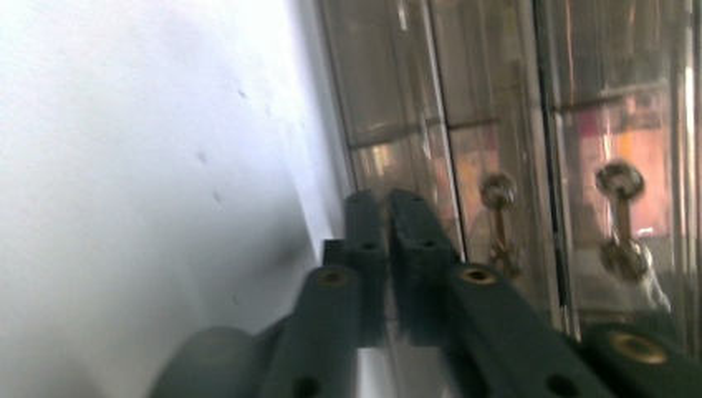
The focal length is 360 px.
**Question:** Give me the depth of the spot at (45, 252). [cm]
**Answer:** 5.5 cm

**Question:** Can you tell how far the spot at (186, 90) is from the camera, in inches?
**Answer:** 3.1 in

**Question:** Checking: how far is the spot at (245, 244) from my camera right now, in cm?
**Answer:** 9.0 cm

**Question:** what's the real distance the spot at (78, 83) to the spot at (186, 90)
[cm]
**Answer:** 2.1 cm

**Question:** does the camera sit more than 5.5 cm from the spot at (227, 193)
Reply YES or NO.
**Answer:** YES

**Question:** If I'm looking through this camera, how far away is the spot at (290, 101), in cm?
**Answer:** 10.9 cm

